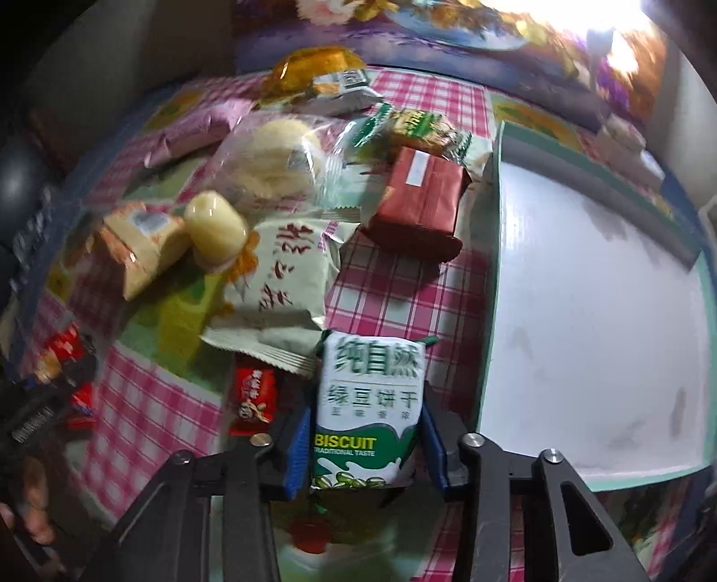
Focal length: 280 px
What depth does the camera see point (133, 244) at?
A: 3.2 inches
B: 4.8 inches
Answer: B
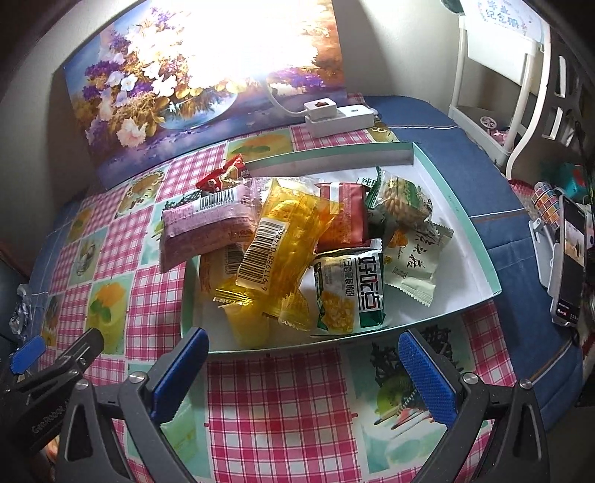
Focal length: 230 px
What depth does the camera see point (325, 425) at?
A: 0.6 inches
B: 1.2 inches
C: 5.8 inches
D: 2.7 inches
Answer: C
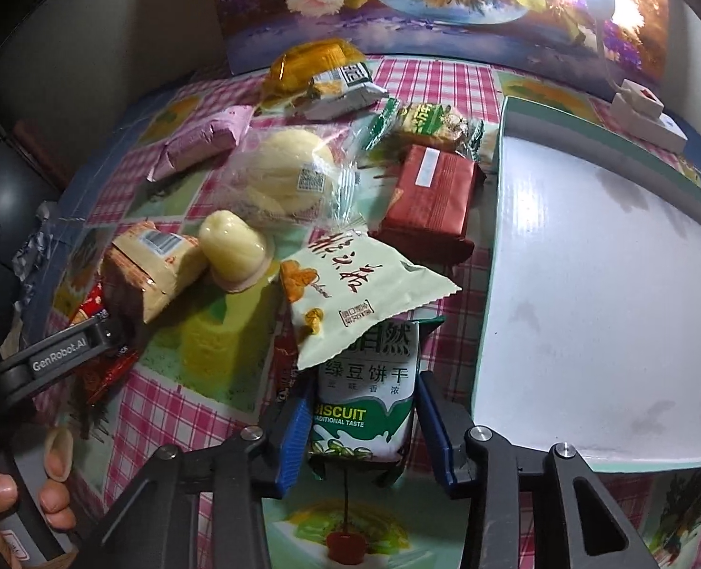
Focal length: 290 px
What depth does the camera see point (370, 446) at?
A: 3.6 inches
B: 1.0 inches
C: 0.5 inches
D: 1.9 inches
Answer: A
